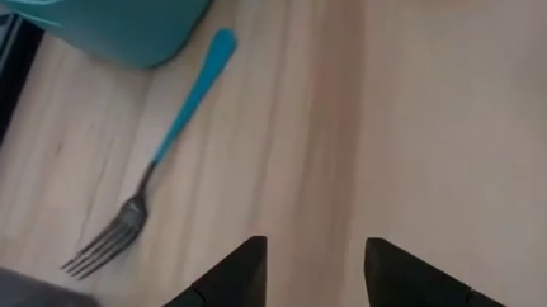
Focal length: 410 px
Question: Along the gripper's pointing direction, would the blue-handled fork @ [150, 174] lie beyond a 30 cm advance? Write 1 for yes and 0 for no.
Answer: 0

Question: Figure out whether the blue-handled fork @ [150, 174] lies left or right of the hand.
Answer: left

